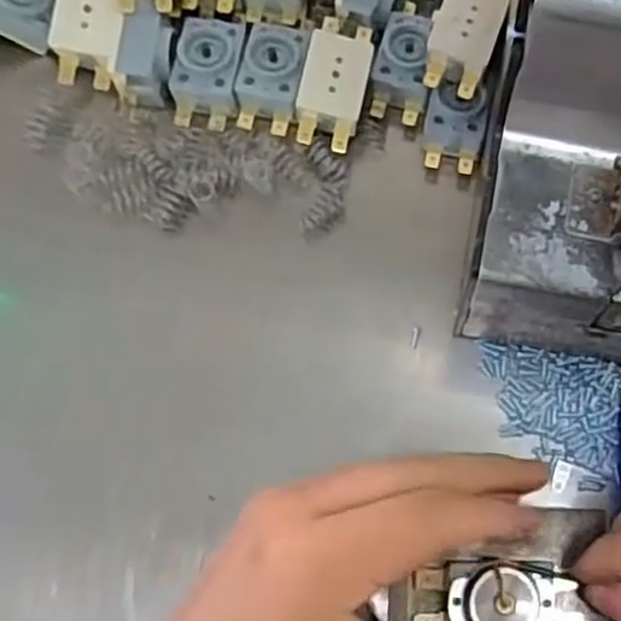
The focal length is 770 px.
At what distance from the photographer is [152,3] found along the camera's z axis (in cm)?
34.8

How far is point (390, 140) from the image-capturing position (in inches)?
13.96

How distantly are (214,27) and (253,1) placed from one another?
0.022 metres

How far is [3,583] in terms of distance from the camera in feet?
1.033

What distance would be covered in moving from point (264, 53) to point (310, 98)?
31 millimetres

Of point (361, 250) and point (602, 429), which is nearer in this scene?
point (602, 429)

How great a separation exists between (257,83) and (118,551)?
0.198m

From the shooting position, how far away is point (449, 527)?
23.4 cm

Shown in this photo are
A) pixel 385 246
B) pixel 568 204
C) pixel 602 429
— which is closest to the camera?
pixel 568 204

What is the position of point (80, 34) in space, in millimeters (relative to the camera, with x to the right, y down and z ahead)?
(-92, -116, 359)

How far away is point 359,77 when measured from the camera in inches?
13.32

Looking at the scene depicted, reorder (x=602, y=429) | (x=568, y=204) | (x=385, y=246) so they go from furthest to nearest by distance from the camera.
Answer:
(x=385, y=246), (x=602, y=429), (x=568, y=204)

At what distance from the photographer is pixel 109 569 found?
308 millimetres

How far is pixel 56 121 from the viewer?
0.364 metres

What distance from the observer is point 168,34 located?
0.350 metres

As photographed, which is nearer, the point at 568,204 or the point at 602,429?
the point at 568,204

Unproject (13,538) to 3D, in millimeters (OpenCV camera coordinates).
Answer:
(-107, 87, 320)

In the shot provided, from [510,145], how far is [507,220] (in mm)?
28

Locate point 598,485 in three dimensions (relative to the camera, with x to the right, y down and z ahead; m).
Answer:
(0.118, 0.071, 0.294)

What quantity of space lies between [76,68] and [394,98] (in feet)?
0.445

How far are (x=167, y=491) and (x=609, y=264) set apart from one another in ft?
0.619

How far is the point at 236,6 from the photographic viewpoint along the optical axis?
1.183 feet

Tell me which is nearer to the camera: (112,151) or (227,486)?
(227,486)
